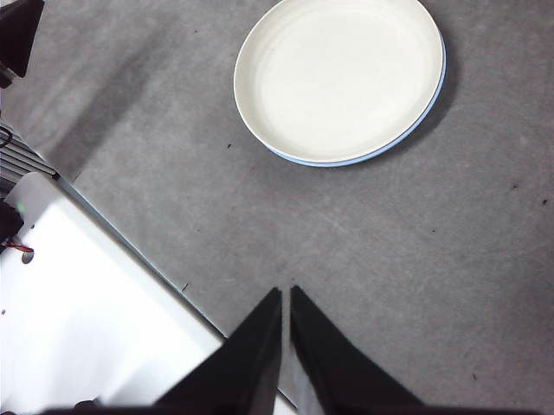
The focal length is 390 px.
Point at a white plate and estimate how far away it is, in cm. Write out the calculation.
Pixel: (339, 77)
Edge pixels: (234, 83), (441, 83)
Size in pixels = 441 - 234 = 207 px
Actual size: about 21.3 cm
Distance = focal length * actual size / size in pixels = 390 * 21.3 / 207 = 40.1 cm
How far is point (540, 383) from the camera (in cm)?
27.8
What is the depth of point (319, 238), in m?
0.364
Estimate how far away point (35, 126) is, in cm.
54.6
